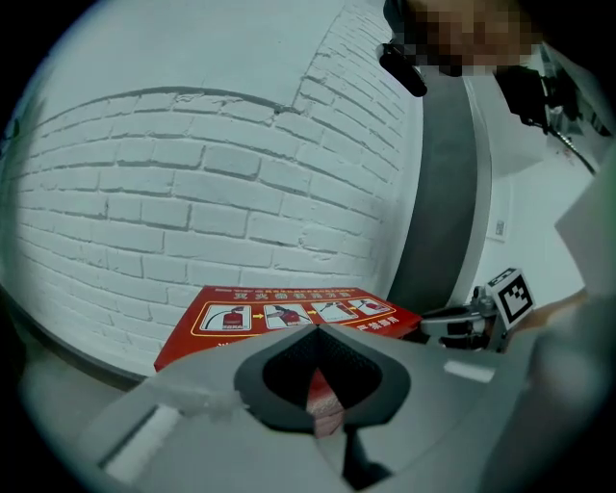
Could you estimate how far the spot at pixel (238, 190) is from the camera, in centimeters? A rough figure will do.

About 27 cm

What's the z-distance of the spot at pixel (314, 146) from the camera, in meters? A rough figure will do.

About 0.30 m

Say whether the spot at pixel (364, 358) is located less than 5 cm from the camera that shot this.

No

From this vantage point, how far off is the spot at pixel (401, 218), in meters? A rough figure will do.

About 0.42 m

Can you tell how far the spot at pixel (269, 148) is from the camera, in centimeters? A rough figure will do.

About 27 cm

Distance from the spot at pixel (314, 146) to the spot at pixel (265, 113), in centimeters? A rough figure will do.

About 13 cm

